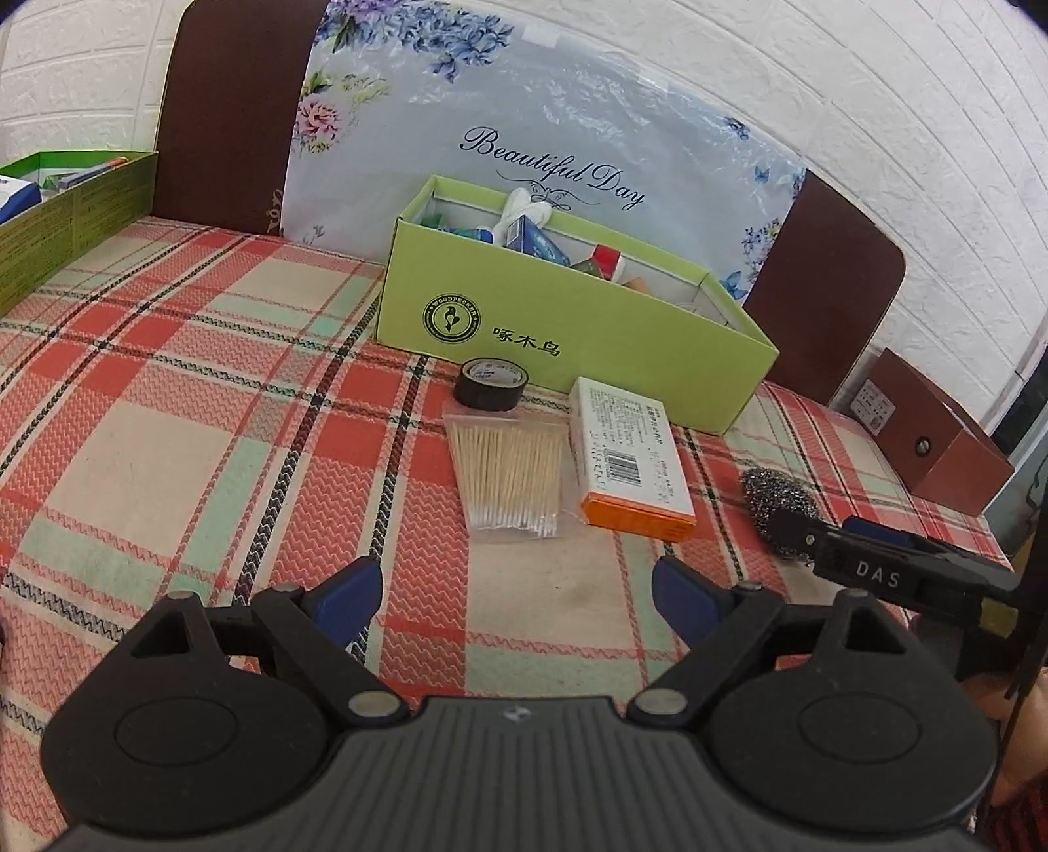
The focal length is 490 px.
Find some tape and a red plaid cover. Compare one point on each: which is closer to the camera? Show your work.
Tape: at (489, 383), depth ~ 28.5 cm
Red plaid cover: at (209, 427), depth ~ 21.1 cm
Comparison: 21.1 < 28.5
Closer: red plaid cover
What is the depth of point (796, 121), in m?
0.357
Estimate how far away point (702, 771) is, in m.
0.045
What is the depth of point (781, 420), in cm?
44.4
